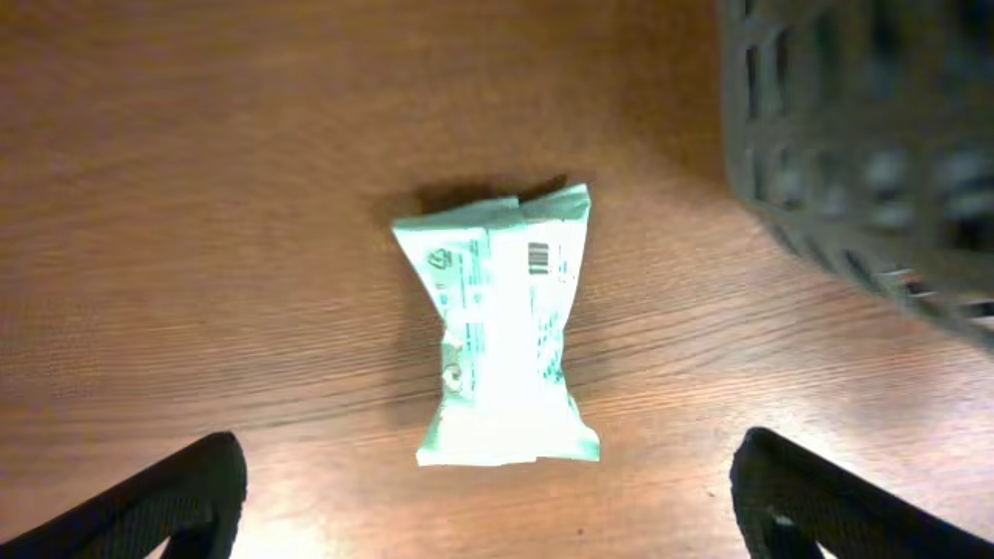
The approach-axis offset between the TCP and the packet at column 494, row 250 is 0.123 meters.
